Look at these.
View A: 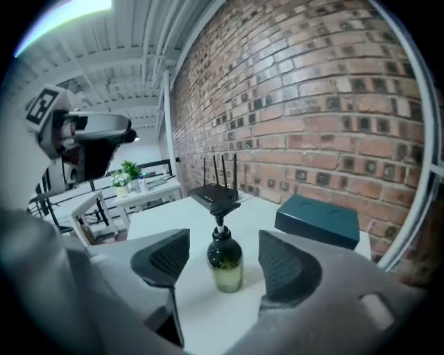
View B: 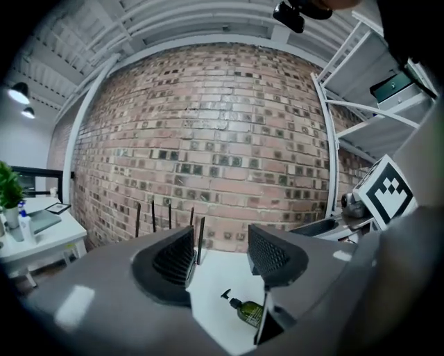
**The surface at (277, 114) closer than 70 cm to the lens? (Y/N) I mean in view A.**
Y

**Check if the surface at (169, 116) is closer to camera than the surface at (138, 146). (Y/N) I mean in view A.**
Y

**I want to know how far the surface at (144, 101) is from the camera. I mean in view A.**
222 cm

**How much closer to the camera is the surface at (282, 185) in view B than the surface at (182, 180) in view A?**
144 cm

